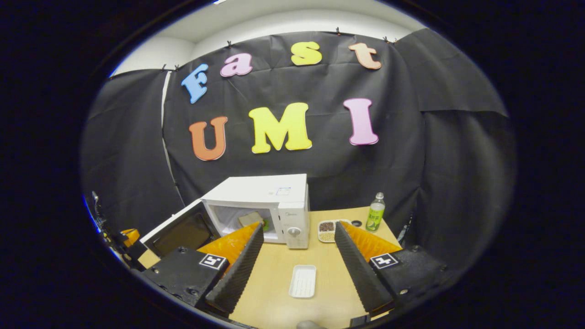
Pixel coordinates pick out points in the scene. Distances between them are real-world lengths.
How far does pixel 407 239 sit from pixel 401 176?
2.338 ft

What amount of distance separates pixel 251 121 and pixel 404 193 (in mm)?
1117

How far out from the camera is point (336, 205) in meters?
0.878

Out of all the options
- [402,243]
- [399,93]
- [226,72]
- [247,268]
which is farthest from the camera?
[402,243]

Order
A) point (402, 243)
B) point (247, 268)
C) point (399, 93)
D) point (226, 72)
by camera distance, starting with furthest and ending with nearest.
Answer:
point (402, 243) > point (226, 72) > point (399, 93) > point (247, 268)

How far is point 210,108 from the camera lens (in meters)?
0.812

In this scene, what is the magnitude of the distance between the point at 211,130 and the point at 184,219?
71.0cm

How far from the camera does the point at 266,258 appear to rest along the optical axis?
45.8 cm

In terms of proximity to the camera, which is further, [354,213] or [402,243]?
[402,243]

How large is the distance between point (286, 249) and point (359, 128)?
0.774 m

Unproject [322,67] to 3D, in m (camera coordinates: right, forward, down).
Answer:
(0.177, 0.684, -0.702)

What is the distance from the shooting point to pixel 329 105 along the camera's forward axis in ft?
2.470

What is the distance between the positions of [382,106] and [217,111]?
1.042 metres

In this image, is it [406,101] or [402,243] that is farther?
[402,243]

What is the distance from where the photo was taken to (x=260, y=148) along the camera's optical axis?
2.813ft

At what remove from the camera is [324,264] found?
1.319ft

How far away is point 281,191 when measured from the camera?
1.757 feet

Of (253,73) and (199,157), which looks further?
(199,157)

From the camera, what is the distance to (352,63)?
63.0cm

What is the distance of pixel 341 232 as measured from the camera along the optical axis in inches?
4.70

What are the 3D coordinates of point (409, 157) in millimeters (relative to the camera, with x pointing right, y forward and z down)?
(706, 689, -70)

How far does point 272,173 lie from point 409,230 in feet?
4.029

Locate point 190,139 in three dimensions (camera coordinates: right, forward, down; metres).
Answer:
(-0.780, 0.877, -0.246)
